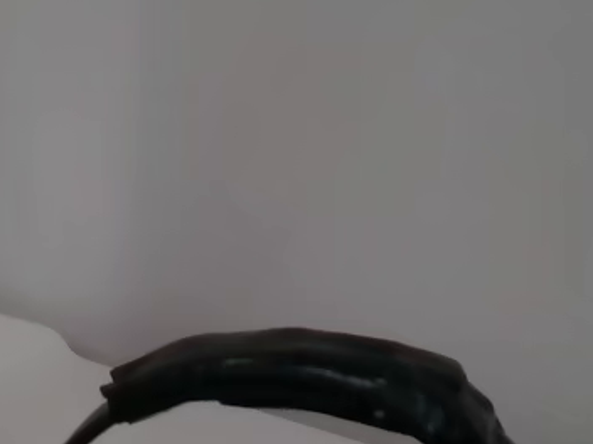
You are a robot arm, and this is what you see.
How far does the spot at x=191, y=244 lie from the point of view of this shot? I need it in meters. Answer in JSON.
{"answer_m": 0.564}
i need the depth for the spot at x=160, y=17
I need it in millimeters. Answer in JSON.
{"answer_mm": 542}
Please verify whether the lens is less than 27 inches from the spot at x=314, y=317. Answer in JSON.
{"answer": true}
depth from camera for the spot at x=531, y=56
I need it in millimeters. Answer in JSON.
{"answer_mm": 443}
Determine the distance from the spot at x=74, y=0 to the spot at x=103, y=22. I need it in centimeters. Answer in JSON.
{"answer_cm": 2.3}
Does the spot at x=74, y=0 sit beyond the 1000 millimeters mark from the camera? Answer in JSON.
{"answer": false}
